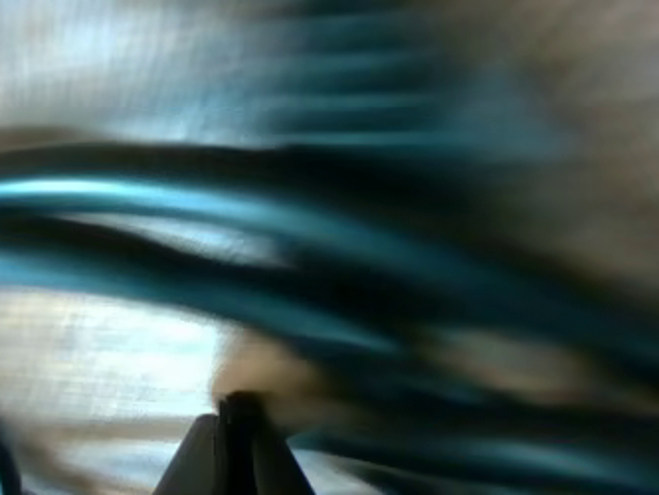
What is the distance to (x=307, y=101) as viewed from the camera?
0.212 ft

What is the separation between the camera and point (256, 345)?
0.298 feet

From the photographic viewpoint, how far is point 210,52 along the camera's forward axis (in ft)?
0.20

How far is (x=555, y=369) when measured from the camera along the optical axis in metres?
0.09

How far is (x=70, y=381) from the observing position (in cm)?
10.3

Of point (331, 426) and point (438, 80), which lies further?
point (331, 426)

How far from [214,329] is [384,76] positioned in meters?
0.04

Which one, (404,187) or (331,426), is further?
(331,426)

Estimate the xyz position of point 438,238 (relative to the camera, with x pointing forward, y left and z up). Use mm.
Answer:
(77, -12, 1)

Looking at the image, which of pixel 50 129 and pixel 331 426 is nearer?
pixel 50 129

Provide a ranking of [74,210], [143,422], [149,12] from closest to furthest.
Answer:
[149,12] < [74,210] < [143,422]

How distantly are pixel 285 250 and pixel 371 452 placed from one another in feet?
0.13

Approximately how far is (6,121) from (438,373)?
0.211ft

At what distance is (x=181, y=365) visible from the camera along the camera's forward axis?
9.6 cm

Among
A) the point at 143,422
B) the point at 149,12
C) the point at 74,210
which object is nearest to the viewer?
the point at 149,12

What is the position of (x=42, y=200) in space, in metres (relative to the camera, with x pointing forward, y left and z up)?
(0.080, 0.038, 0.006)

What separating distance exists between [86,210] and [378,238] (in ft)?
0.12

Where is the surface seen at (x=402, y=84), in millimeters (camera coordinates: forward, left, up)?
(61, -7, 15)

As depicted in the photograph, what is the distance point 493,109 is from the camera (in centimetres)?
6.2

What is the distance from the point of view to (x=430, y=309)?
84 millimetres

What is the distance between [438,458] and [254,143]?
57mm

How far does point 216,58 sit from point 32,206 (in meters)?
0.04

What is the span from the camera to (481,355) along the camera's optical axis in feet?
0.29
